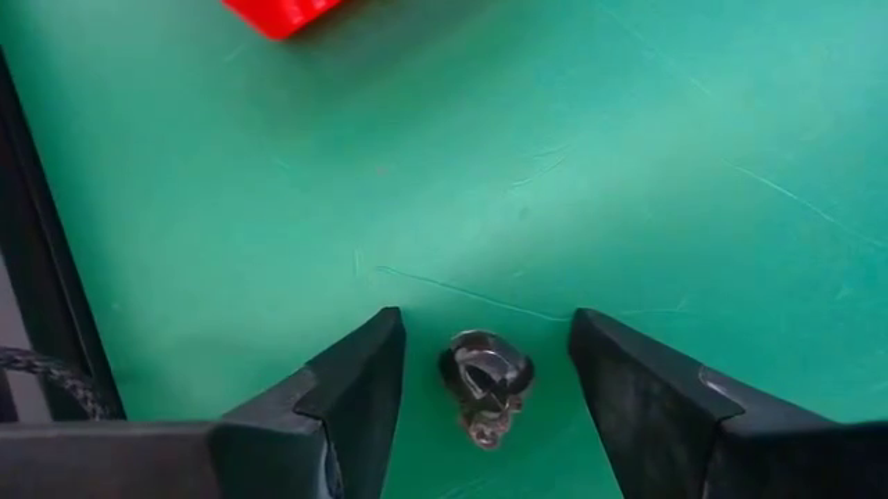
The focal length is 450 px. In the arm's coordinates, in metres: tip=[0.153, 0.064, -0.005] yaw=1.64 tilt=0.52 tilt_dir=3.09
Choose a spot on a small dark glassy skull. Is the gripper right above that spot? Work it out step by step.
Small dark glassy skull: at (484, 381)
Where the gripper would land: (490, 331)
Offset right in the picture ≈ -0.003 m
Offset up in the picture ≈ -0.011 m
Picture right, in the arm's axes = (cos(yaw), sin(yaw)) = (cos(1.64), sin(1.64)) = (-0.069, 0.998)
Picture up, in the arm's axes = (-sin(yaw), cos(yaw)) = (-0.998, -0.069)
Move = offset right × picture right + offset up × picture up = -0.003 × (-0.069, 0.998) + (-0.011) × (-0.998, -0.069) = (0.011, -0.002) m
Target = tip + move = (0.153, 0.064) + (0.011, -0.002) = (0.164, 0.062) m
Distance to move = √(0.011² + (-0.002)²) = 0.011 m
Lined up (within 0.02 m)? 0.011 < 0.02, so yes
